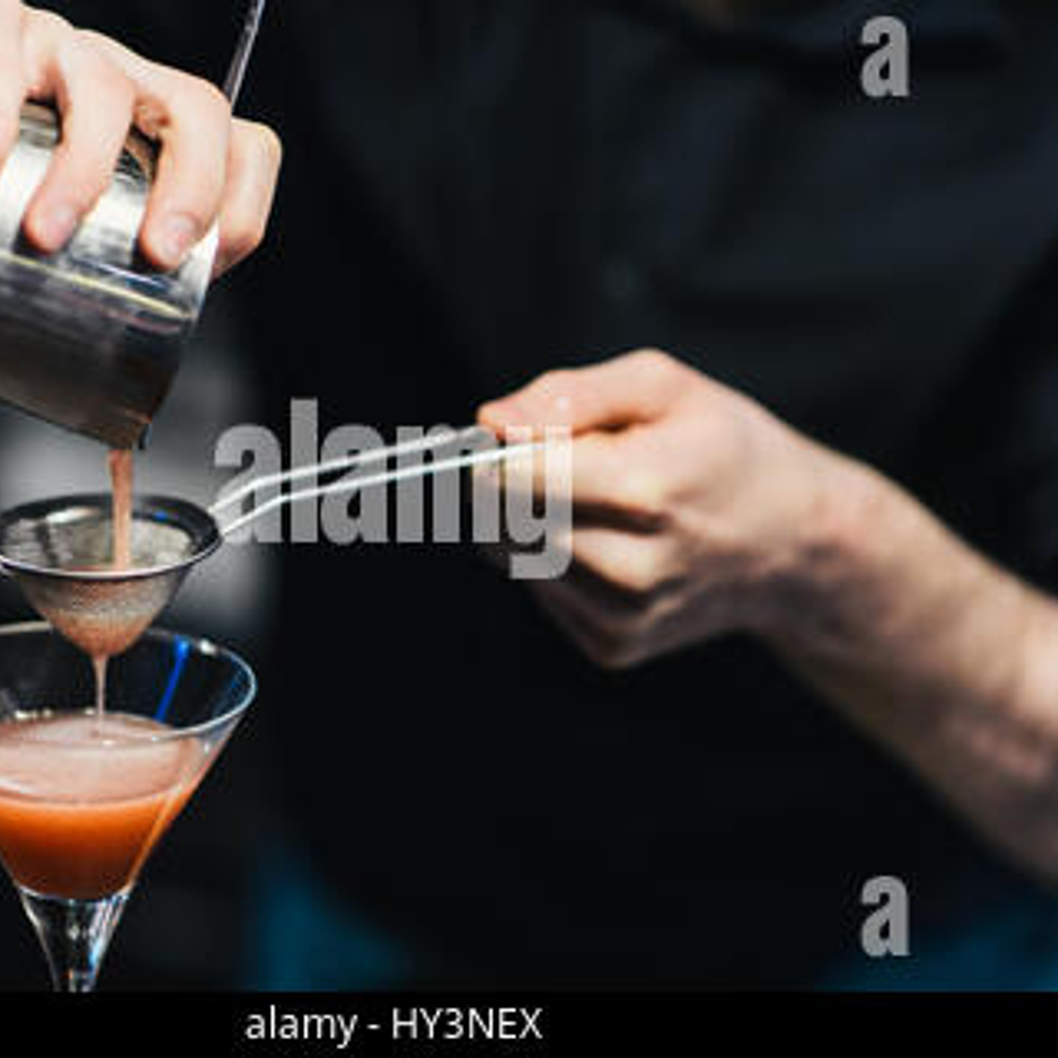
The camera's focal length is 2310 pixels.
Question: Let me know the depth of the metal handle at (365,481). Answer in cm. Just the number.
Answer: 61.7

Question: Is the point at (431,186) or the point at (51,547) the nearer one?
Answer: point at (51,547)

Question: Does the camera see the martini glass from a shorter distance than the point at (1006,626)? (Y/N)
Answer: Y

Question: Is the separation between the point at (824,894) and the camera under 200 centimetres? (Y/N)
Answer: Y

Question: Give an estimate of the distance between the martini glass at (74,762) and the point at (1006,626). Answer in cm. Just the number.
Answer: 33.6

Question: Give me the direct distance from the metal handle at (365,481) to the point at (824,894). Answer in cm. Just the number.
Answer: 34.0

